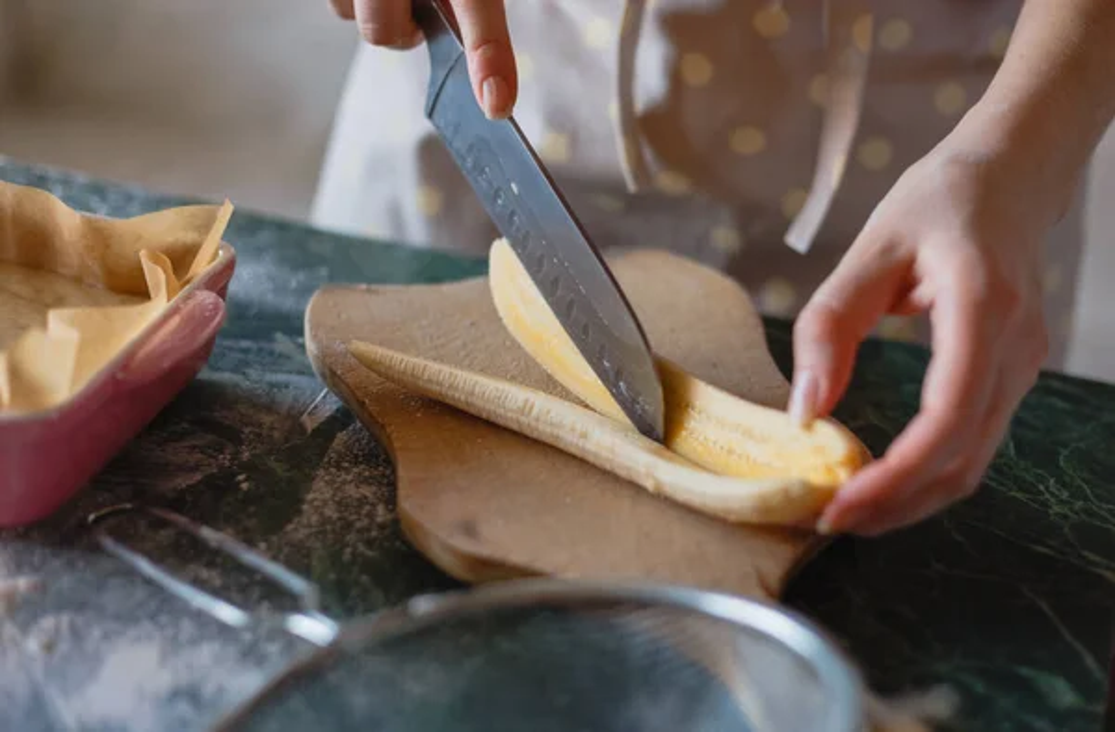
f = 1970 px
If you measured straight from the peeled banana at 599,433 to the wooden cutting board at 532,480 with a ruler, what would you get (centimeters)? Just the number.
2.6
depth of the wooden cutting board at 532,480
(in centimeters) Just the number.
64.0
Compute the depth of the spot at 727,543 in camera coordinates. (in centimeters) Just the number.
61.1
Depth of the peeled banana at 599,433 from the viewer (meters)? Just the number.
0.640
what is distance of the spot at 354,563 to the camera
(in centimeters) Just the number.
61.8
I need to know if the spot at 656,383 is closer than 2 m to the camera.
Yes
